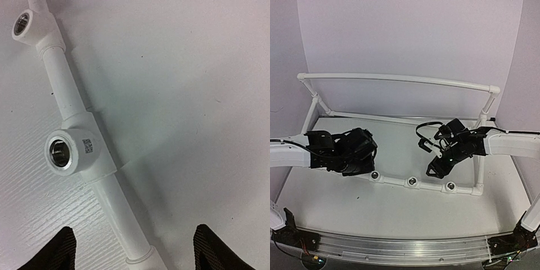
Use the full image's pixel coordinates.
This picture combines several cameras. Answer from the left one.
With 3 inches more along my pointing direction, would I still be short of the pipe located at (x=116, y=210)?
no
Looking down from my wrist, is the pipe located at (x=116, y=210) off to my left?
yes
